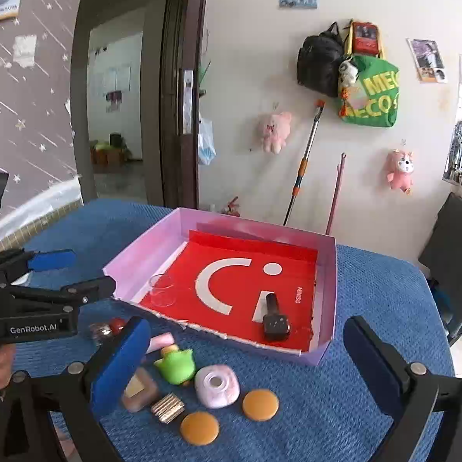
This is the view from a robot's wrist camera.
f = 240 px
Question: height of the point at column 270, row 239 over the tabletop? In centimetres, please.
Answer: It's 3.8 cm up.

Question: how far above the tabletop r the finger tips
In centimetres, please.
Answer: I'd estimate 16.7 cm.

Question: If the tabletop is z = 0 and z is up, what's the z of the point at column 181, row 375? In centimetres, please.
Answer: Its height is 2.3 cm.

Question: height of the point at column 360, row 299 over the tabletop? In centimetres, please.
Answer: Its height is 0.0 cm.

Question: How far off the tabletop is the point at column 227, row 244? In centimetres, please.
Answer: It's 1.6 cm up.

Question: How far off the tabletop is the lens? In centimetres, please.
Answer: The camera is at 27.0 cm.

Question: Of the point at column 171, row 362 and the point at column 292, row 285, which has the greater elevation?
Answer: The point at column 171, row 362 is higher.

